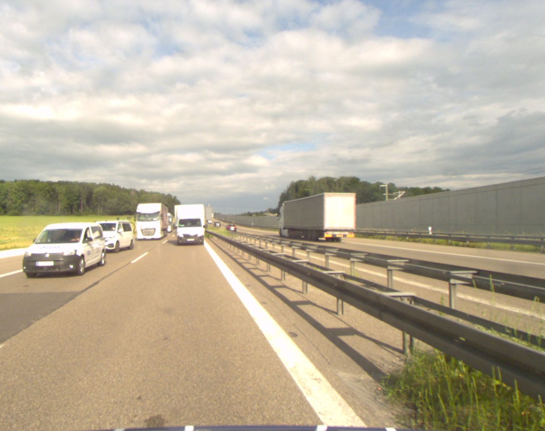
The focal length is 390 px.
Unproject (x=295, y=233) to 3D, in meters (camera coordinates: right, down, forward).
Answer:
(1.82, 1.88, 42.31)

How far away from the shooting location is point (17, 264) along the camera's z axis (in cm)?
1654

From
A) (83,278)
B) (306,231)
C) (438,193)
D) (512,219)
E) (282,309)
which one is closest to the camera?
(282,309)

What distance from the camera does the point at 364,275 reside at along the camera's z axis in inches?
512

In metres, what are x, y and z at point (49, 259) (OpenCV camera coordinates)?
(-6.76, 1.33, 10.64)

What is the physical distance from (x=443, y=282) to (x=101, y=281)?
8.88m

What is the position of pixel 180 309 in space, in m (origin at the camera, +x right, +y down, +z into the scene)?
(-1.85, 1.84, 7.35)

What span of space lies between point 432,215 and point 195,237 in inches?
1066

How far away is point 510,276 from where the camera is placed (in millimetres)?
13859

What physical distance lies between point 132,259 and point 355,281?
37.5 feet

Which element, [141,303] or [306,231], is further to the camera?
[306,231]

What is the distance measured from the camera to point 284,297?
879 cm

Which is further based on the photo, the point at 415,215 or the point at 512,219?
the point at 415,215

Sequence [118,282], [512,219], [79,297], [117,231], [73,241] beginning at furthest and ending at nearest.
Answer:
[512,219]
[117,231]
[73,241]
[118,282]
[79,297]

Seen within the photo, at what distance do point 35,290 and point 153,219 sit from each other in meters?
30.5

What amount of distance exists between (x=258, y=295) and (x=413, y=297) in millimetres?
3343

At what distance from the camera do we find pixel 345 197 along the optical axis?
102ft

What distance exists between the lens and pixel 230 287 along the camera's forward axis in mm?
10068

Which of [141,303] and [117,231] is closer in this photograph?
[141,303]

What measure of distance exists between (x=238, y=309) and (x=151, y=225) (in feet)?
111

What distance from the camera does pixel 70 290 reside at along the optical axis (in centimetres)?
945

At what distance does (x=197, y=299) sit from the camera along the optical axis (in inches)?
335

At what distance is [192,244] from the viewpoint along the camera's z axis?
29.9 m
